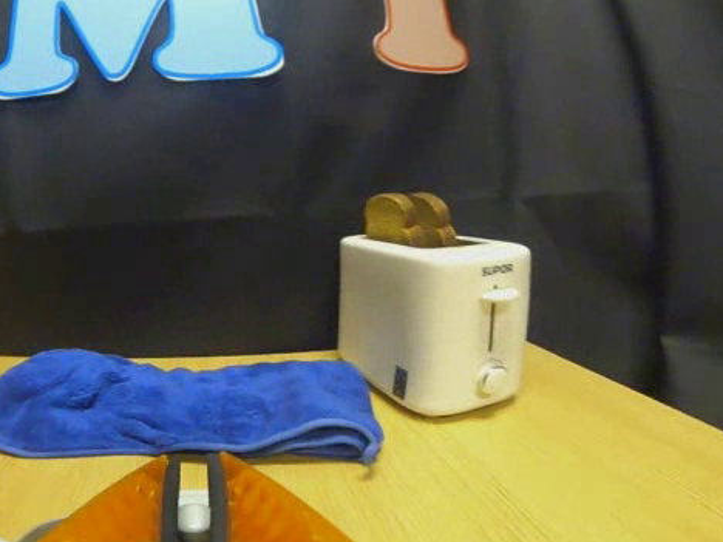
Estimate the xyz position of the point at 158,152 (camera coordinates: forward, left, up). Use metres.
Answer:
(0.539, 0.237, 0.164)

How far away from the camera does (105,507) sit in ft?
0.32

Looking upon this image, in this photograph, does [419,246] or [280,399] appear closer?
[280,399]

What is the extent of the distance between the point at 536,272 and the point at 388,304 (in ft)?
1.18

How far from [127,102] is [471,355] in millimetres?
497

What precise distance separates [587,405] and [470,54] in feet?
1.87

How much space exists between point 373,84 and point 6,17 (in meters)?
0.51

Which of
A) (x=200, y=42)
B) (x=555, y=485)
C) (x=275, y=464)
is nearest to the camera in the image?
(x=555, y=485)

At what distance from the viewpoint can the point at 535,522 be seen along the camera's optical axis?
10.45 inches

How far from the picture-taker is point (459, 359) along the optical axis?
42.0 cm

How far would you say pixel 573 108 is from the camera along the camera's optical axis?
683 millimetres

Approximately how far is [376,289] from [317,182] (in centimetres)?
19.6

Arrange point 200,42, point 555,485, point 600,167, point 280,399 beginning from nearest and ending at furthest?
point 555,485 → point 280,399 → point 200,42 → point 600,167

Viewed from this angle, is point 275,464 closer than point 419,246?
Yes

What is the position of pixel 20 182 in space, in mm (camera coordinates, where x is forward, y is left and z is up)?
(481, 402, 122)

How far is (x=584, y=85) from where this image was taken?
0.67m

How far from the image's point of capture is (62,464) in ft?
0.99

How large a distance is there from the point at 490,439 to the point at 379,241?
25.4 centimetres

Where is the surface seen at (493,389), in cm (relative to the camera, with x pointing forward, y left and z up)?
(42.7, -12.5, -11.8)

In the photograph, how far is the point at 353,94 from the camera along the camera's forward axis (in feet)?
2.05

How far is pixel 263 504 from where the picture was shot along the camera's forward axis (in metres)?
0.11

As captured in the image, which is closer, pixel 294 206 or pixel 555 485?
pixel 555 485

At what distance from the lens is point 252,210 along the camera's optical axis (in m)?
0.59
